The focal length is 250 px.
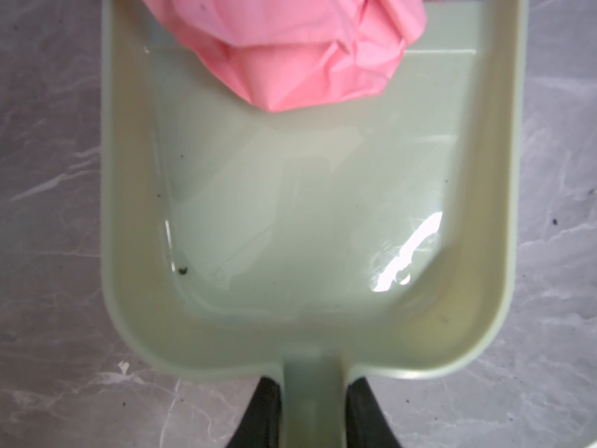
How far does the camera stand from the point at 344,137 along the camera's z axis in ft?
0.28

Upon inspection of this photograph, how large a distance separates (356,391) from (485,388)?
0.304 feet

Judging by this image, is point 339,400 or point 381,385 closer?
point 339,400

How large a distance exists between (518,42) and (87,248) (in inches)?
7.54

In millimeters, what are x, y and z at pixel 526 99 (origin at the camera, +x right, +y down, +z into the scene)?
(84, -43, 86)

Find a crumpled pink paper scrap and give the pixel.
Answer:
(304, 50)

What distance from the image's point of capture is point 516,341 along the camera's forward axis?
11.2 centimetres

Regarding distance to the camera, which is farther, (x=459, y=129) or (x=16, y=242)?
(x=16, y=242)

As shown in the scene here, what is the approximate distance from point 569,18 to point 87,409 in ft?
0.91

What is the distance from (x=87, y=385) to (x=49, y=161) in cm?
11.4

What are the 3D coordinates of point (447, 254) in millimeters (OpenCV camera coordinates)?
(58, 11, 94)

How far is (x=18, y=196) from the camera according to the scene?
0.12 metres

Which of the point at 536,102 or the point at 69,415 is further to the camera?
the point at 69,415

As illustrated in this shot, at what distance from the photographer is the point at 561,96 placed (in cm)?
8.5

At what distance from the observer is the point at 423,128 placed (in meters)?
0.09

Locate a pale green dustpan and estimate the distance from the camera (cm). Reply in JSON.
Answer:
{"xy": [312, 217], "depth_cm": 9.5}

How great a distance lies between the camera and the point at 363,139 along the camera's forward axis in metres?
0.09

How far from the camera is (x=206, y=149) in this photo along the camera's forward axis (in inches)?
3.65

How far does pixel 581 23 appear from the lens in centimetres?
7.9
